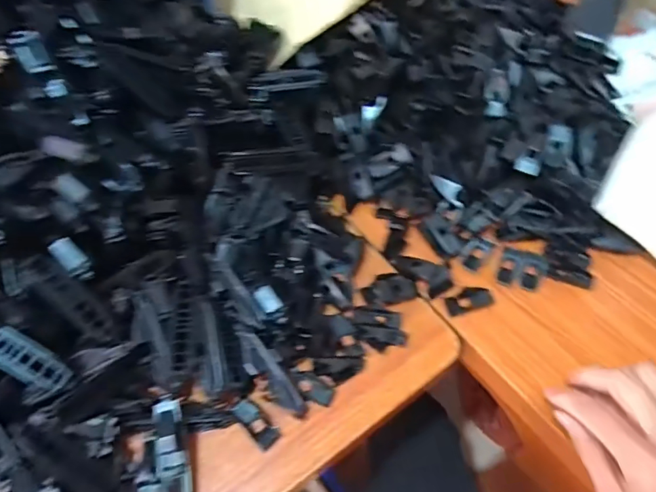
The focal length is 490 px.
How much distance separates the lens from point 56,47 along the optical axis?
0.389 m

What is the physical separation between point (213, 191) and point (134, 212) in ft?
0.223

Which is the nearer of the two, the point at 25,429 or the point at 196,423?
the point at 25,429

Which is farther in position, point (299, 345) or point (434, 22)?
point (434, 22)

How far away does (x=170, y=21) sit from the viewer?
1.425 ft

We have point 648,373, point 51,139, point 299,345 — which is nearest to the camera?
point 648,373

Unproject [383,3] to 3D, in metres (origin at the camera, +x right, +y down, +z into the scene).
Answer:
(0.056, -0.245, 0.491)

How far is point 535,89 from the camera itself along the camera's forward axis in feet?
1.544

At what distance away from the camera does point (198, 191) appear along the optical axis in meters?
0.423

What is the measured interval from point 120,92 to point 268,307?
206mm

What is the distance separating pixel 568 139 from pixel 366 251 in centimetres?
21.3

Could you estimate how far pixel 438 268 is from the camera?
1.371ft

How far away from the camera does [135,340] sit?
35.6 centimetres

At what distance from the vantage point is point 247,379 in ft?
1.179

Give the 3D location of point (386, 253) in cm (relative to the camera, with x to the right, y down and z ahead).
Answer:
(5.4, 0.7, 44.7)

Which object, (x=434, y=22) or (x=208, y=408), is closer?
(x=208, y=408)

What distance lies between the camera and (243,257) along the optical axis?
399 mm

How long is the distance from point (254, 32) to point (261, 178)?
156mm

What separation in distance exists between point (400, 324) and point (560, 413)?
132mm

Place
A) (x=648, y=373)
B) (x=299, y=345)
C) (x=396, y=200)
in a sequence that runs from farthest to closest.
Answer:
(x=396, y=200) > (x=299, y=345) > (x=648, y=373)

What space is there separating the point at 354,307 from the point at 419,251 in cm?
8.1

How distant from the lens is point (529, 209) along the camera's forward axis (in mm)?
439

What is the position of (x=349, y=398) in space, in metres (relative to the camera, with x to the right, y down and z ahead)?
(0.016, 0.117, 0.373)
